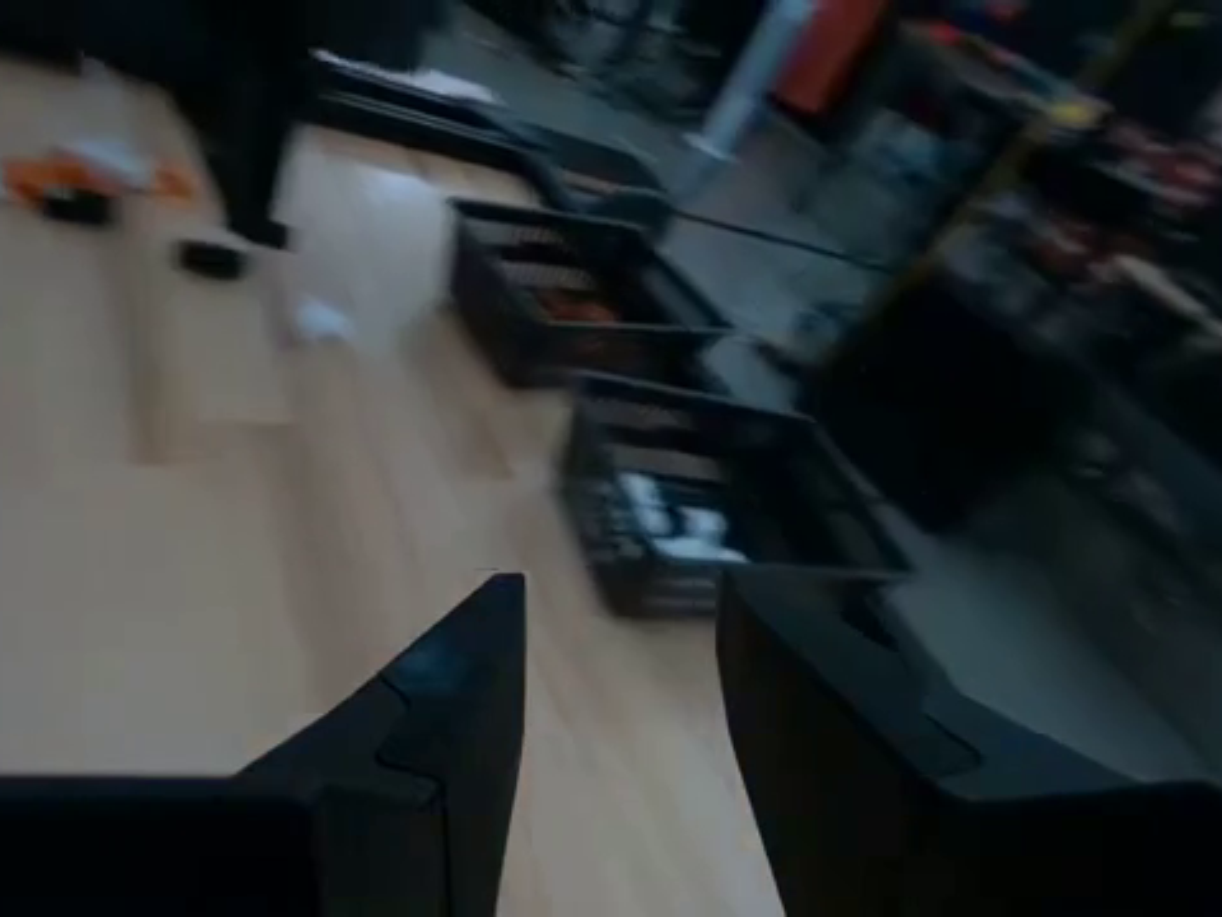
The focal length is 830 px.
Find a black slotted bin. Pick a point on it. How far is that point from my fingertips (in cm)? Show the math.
Where the fingertips would meet: at (620, 601), depth ≈ 10.9 cm
Black slotted bin: at (739, 459), depth ≈ 45.2 cm
Ahead = object depth − fingertip depth = 45.2 − 10.9 = 34.3 cm
Right of the fingertips ≈ 9.8 cm
Down from the fingertips ≈ -1.9 cm
Total distance = √(ahead² + right² + down²) = √(34.3² + 9.8² + (-1.9)²) = 35.7 cm
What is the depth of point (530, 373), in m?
0.434
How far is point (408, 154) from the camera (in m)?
0.606
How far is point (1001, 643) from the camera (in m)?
2.122
